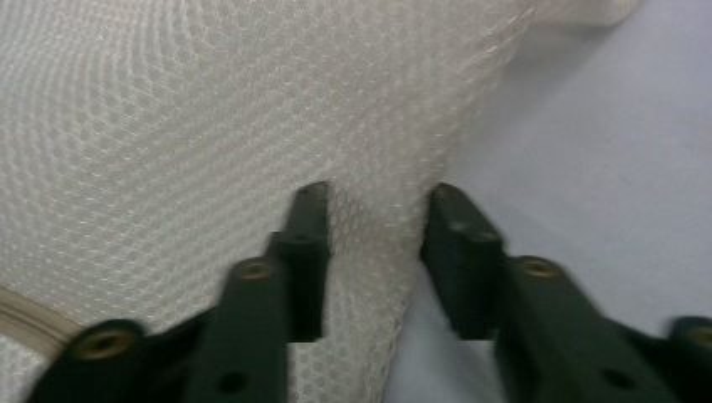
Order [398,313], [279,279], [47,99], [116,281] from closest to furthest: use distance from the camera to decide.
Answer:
[279,279] < [398,313] < [116,281] < [47,99]

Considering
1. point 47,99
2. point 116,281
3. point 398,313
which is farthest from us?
point 47,99

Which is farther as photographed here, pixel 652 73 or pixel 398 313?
pixel 652 73

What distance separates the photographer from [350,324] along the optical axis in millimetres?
93

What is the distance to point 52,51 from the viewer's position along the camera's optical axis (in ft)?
0.542

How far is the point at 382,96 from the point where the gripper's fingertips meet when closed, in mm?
42

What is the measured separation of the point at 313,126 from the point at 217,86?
47mm

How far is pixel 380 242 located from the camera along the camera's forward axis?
0.320 feet

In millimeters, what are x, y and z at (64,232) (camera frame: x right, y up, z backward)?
(-103, -11, -128)

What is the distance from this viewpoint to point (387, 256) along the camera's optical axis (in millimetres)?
96

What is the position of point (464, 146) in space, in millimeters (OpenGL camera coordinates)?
(40, 20, -132)

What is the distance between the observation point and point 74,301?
12.2 cm

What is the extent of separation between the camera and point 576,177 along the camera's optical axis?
0.121 m

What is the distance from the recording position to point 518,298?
6.4 centimetres

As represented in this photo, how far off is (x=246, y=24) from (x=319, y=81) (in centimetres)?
4.2

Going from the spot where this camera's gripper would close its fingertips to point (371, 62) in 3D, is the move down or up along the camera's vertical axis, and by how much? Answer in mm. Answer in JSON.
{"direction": "up", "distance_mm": 56}

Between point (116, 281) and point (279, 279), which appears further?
point (116, 281)

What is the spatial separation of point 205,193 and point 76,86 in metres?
0.088

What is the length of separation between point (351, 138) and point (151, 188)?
7.3 cm

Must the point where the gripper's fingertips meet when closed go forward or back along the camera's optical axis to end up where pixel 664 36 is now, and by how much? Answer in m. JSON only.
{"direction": "forward", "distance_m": 0.027}

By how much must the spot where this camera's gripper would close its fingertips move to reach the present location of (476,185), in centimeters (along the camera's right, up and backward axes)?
(3.3, 1.2, -1.4)

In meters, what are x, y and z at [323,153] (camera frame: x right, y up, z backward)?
(-0.010, 0.015, -0.119)

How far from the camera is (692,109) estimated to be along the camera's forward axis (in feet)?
0.407

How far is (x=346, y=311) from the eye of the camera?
9.4 cm

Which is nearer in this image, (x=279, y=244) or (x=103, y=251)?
(x=279, y=244)

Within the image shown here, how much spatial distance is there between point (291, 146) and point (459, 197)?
60mm

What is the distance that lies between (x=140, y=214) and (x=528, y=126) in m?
0.141
